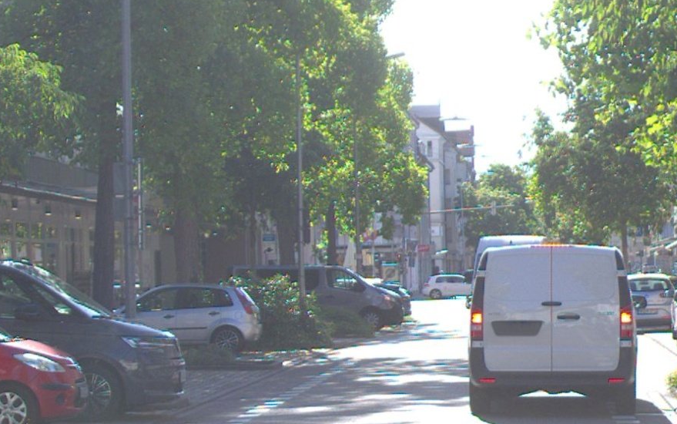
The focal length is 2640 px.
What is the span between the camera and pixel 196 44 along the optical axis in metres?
43.9

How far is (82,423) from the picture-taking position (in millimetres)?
29975

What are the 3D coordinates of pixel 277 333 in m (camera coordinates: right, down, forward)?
(-1.23, 2.44, 53.66)

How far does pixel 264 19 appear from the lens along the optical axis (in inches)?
1893

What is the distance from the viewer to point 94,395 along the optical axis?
92.9ft

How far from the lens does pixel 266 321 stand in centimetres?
5363

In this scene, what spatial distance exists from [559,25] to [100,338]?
21.3 feet

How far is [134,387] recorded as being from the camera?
30400mm

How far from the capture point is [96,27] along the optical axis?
45.8 meters

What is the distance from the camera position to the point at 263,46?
52.5 metres

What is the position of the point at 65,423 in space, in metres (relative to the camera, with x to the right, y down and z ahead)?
(-3.04, 2.34, 29.50)

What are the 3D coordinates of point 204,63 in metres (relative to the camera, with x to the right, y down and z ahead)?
(-2.22, -2.44, 44.02)

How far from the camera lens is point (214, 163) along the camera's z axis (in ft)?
175

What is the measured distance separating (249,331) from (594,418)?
85.3 feet
